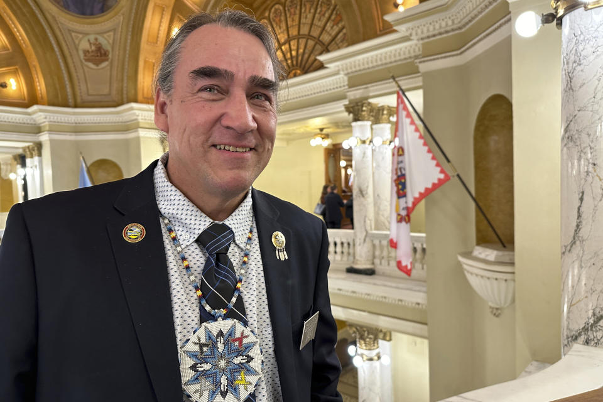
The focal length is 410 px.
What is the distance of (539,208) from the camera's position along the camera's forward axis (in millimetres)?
3629

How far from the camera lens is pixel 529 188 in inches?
146

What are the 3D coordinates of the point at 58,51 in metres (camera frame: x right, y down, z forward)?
(-7.38, -4.55, 12.52)

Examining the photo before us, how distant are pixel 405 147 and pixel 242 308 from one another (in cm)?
468

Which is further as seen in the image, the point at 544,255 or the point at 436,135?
the point at 436,135

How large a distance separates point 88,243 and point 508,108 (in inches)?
205

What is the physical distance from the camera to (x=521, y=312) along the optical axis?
370cm

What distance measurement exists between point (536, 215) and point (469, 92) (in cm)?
230

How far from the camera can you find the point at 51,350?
1.01m

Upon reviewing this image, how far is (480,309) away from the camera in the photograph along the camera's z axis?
17.0ft

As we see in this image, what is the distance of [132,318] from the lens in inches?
41.2

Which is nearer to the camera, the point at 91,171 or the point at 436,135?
the point at 436,135

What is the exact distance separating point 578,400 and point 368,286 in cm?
605

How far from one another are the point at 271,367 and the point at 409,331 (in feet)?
19.8

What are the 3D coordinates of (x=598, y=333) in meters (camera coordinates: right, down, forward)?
(1.68, 0.75, 2.32)

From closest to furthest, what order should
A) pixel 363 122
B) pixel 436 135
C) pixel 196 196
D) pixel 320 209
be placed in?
pixel 196 196, pixel 436 135, pixel 363 122, pixel 320 209

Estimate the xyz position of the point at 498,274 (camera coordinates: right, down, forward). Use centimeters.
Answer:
(204, 77, 427)

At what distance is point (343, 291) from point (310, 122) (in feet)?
14.9

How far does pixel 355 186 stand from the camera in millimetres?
7902

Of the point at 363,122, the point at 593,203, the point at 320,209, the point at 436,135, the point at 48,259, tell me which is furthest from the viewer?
the point at 320,209

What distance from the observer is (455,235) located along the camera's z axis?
5520mm

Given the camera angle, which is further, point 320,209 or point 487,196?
point 320,209

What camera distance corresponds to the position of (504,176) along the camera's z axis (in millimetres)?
5199
